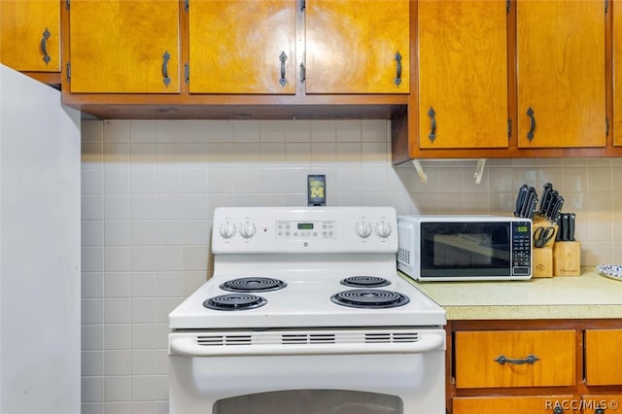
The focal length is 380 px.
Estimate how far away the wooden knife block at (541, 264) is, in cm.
150.4
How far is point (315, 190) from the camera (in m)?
1.708
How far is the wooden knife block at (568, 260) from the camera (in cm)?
154.6
